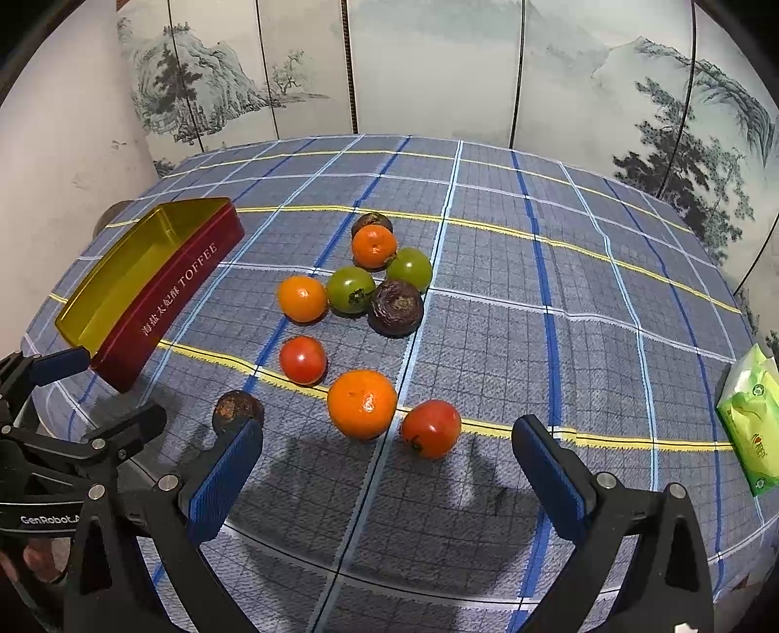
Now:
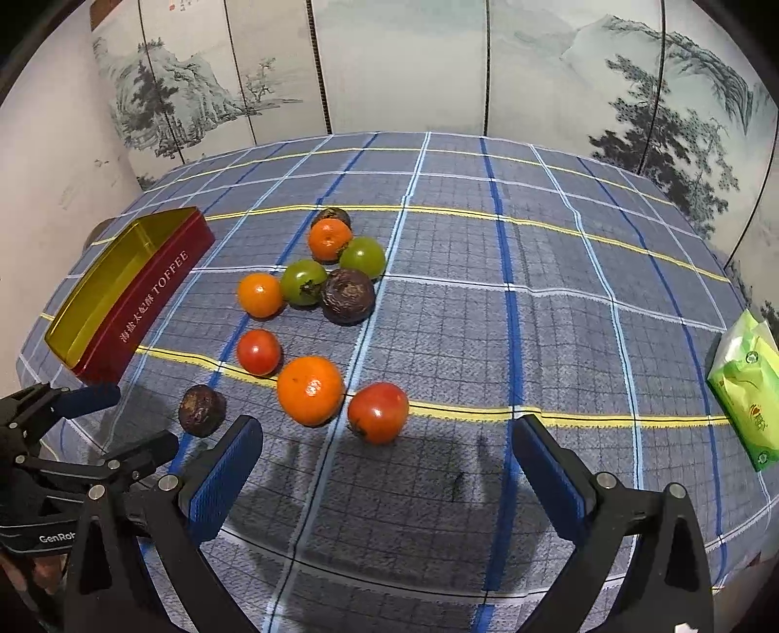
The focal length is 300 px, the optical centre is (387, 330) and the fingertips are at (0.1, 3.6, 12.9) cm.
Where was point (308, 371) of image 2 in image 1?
[364, 385]
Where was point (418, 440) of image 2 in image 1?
[465, 457]
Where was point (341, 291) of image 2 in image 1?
[392, 304]
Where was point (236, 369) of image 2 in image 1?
[275, 375]
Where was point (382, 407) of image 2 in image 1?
[438, 425]
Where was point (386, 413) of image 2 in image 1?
[442, 431]
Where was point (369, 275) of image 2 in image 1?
[418, 288]
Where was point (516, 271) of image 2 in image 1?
[553, 294]
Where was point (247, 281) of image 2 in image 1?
[288, 283]
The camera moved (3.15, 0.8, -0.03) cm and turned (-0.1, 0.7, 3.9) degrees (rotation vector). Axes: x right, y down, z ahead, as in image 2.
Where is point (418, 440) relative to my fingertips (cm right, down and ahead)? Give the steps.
In image 1: (465, 457)
Lens distortion: too large to triangulate
Depth by eye ≈ 16.1 cm
Right of the camera ≈ 1.8 cm
Down from the camera ≈ 6.3 cm
From the fingertips = (right, down, depth) − fingertips = (1.8, 6.3, 16.1) − (0.1, 3.6, 12.9) = (1.7, 2.7, 3.2) cm
Between the fingers? no
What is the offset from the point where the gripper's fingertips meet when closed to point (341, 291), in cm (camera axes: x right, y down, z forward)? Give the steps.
In image 1: (392, 304)
Lens distortion: small
Without the rotation = (392, 304) rotated by (0.1, -0.7, -3.9) degrees = (387, 303)
Disparity in x = 387 − 341 = 46 px
Pixels from centre = 387 − 387 = 0 px
Depth = (focal length × move right − pixels from centre × move ahead) / disparity = (300 × 3.15 − 0 × (-0.03)) / 46 = (945 − 0) / 46 = 945 / 46 = 20.5 cm
Right of the camera = (x − centre x) × depth / focal length = (341 − 387) × 20.5 / 300 = -3.1 cm
Down from the camera = (y − centre y) × depth / focal length = (291 − 330) × 20.5 / 300 = -2.7 cm
From the fingertips = (right, down, depth) − fingertips = (-3.1, -2.7, 20.5) − (0.1, 3.6, 12.9) = (-3.2, -6.3, 7.6) cm
Between the fingers? no
